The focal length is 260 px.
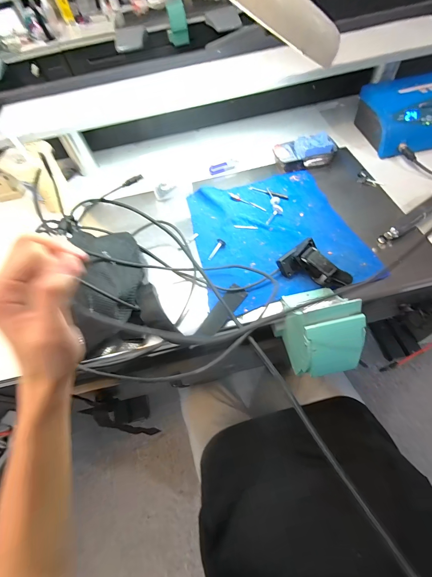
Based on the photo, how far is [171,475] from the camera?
0.995m

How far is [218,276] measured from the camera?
446 millimetres

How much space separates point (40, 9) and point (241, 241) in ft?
6.057

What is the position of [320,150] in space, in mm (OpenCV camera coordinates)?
(220, -290, 541)

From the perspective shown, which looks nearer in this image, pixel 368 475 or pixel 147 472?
pixel 368 475

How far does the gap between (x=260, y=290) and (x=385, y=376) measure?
3.310 feet

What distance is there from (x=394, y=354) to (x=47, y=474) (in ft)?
4.235

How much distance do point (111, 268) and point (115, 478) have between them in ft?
3.077

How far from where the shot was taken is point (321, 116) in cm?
68.7

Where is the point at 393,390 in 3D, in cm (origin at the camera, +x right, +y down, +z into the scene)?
(72.8, 41.6, 108.0)

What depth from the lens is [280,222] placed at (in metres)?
0.484

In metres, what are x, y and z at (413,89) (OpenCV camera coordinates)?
(0.414, -0.417, 0.539)

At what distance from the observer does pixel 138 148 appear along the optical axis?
687 mm

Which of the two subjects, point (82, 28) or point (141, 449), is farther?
point (82, 28)

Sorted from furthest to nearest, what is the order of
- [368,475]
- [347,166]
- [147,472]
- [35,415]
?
[147,472] > [347,166] > [368,475] > [35,415]

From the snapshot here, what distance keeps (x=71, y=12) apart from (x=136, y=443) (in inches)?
84.06

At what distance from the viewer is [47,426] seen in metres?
0.221

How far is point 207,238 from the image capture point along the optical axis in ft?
1.590

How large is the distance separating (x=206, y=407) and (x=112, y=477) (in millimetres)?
676

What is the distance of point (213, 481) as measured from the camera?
1.520 ft

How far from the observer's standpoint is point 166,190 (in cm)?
56.4

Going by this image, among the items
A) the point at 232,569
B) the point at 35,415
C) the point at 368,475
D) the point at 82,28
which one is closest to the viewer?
the point at 35,415

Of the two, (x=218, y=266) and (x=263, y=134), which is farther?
(x=263, y=134)
